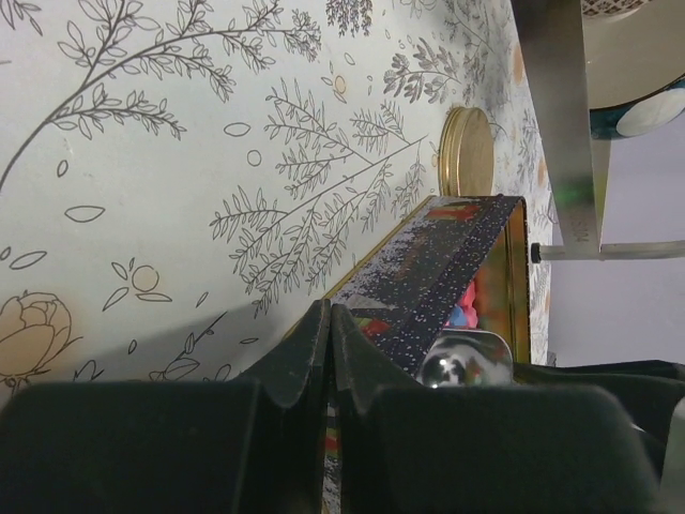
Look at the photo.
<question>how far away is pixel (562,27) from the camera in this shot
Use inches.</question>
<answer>Approximately 8.2 in.</answer>
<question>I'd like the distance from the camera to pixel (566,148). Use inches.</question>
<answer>Maybe 11.3 in.</answer>
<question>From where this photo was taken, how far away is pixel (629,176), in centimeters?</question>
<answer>The camera is 62.7 cm from pixel (629,176).</answer>
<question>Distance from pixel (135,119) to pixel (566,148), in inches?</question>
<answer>Close to 11.0 in.</answer>
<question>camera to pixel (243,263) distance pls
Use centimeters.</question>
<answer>The depth is 14.4 cm.</answer>
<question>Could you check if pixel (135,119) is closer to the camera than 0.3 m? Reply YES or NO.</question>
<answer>YES</answer>
